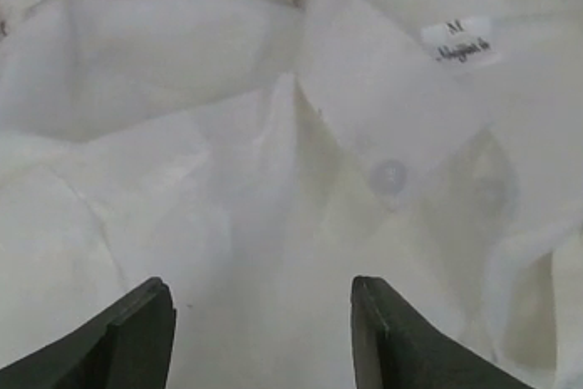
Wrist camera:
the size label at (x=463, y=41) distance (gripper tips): 0.183 meters
